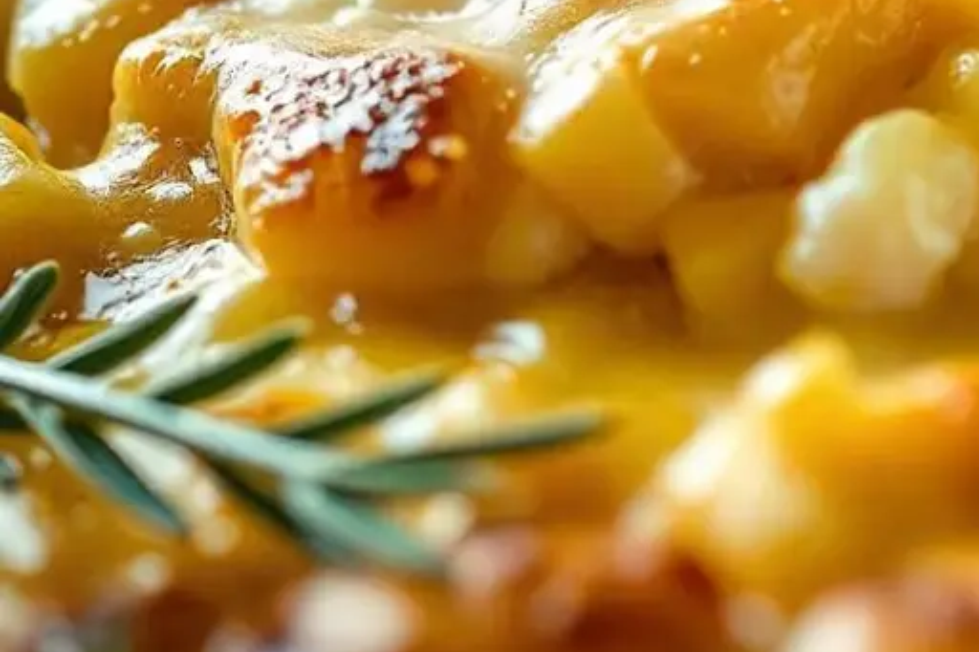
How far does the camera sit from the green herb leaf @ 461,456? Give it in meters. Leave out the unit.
0.266
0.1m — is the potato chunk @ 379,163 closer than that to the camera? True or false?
False
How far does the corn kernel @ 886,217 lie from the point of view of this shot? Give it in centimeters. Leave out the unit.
28.1
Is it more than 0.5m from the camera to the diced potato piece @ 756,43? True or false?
False
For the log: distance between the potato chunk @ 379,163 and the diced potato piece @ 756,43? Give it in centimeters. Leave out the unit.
2.6
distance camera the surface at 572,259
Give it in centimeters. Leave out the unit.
28.9
